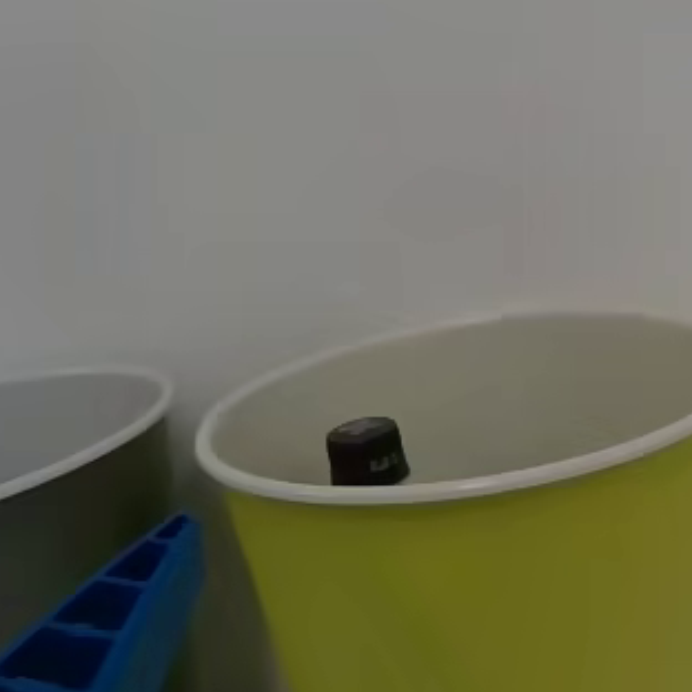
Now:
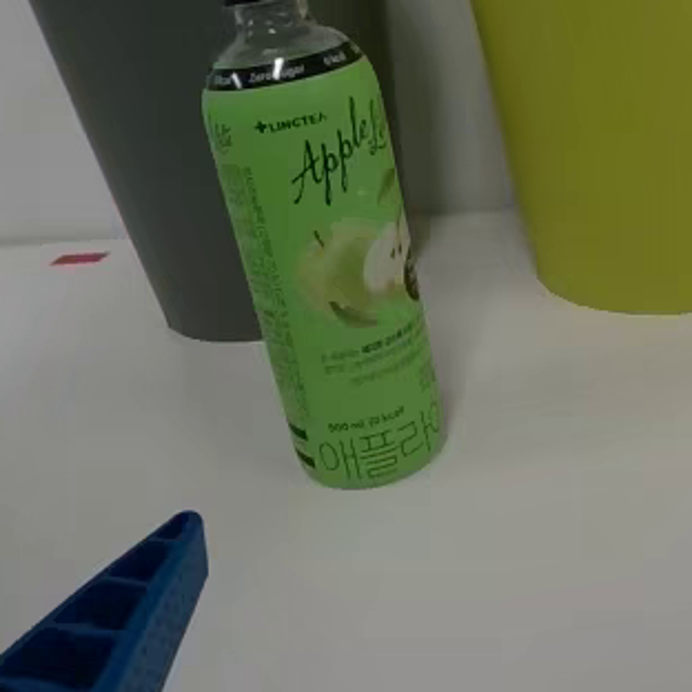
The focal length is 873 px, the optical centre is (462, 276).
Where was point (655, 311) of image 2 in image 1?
out of view
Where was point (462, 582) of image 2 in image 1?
out of view
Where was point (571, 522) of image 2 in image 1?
out of view
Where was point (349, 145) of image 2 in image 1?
out of view
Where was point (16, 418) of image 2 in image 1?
out of view
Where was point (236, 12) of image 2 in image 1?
out of view
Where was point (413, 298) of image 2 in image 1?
out of view
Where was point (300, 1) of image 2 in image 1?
out of view
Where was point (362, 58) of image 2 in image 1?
out of view
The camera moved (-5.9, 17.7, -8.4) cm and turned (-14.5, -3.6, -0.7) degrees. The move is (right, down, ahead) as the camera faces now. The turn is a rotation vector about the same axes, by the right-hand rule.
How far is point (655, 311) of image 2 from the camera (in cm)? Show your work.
Match in image 1: out of view, so can't triangulate
Estimated depth ≈ 44.4 cm
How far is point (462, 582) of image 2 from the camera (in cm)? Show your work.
Match in image 1: out of view, so can't triangulate
Estimated depth ≈ 29.2 cm
